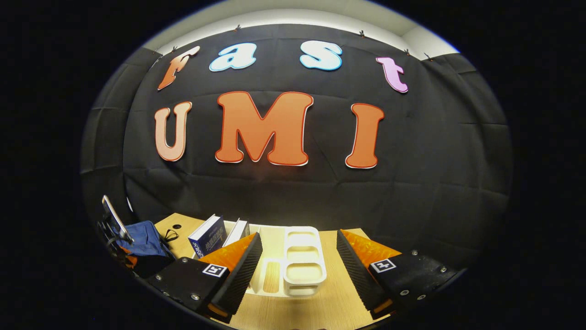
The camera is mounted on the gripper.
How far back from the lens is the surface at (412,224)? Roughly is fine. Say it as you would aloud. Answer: Fifty-seven centimetres
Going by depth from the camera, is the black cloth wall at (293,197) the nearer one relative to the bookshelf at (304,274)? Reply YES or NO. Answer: NO
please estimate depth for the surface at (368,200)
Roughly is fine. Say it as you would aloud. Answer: Fifty-five centimetres
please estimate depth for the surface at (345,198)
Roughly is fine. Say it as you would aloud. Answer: Fifty-five centimetres
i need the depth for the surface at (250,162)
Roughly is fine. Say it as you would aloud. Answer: Fifty-two centimetres
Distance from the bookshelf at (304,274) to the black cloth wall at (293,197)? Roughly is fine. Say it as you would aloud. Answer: Thirty-five centimetres
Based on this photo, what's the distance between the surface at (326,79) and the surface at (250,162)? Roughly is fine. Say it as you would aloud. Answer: Forty-six centimetres
